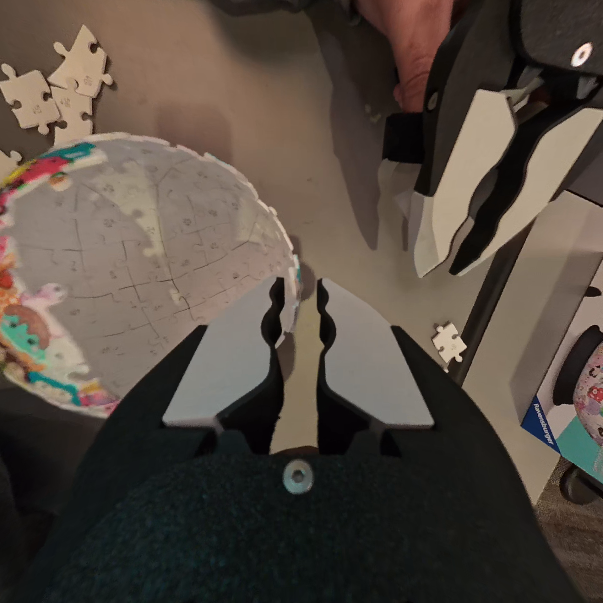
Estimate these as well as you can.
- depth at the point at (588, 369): 9.0 in
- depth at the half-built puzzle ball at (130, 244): 4.4 in
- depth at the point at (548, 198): 5.2 in
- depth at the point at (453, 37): 3.7 in
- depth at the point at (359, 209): 8.1 in
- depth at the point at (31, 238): 2.9 in
